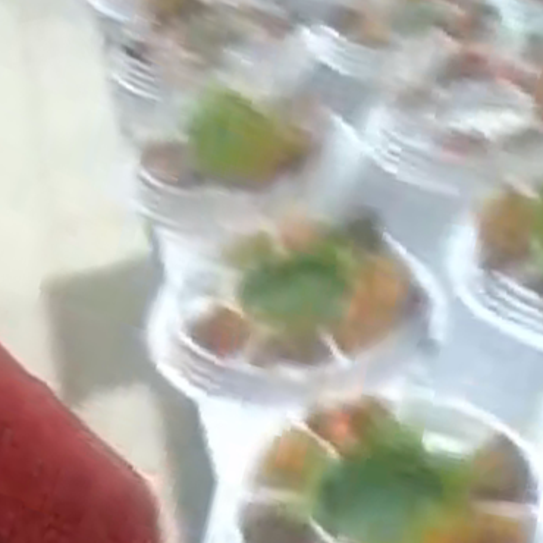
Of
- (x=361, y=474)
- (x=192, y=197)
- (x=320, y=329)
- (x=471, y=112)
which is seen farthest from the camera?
(x=471, y=112)

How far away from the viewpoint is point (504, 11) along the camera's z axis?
1.37 meters

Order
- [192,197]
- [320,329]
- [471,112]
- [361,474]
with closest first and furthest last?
[361,474] < [320,329] < [192,197] < [471,112]

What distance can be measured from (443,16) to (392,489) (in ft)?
2.53

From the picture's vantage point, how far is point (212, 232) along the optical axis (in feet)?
3.43

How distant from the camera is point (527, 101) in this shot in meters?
1.16

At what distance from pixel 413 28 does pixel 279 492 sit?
78.0cm

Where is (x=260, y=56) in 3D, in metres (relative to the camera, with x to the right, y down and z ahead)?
(-0.012, -0.252, 1.337)

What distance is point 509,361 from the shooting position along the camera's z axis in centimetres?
87.6

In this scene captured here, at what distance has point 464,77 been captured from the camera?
1234 mm

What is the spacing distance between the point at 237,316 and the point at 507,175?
0.992ft

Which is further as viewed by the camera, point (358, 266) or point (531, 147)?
point (531, 147)

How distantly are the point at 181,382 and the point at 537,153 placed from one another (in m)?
0.42

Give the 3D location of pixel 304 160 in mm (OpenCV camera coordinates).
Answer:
(33, -109, 1119)

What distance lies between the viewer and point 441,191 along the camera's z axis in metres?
1.01

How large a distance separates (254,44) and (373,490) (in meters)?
0.76

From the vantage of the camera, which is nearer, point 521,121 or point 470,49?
point 521,121

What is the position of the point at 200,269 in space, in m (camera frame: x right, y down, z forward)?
(-0.060, -0.002, 0.968)

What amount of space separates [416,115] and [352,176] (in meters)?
0.11

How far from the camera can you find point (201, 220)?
41.50 inches

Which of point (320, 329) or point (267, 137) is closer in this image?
point (320, 329)

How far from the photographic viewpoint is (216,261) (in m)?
0.96

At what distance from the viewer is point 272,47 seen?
134.1cm
